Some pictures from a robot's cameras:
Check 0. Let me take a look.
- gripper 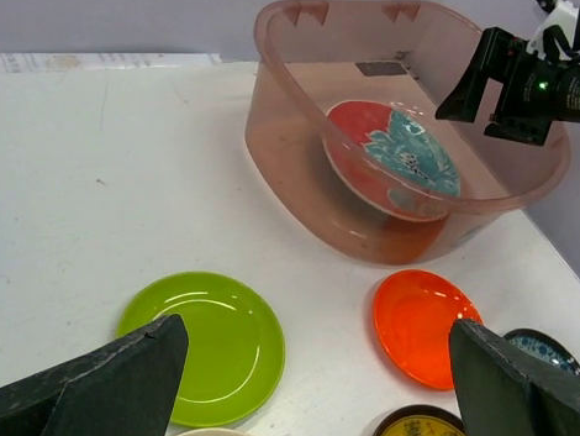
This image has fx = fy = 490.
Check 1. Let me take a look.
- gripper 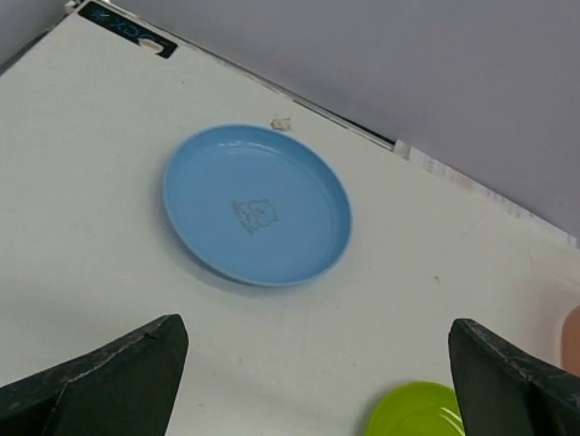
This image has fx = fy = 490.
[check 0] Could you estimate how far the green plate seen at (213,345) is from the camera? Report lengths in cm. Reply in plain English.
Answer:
Close to 45.2 centimeters.
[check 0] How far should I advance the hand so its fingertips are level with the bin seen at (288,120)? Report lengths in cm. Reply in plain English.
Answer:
Approximately 37.6 centimeters.
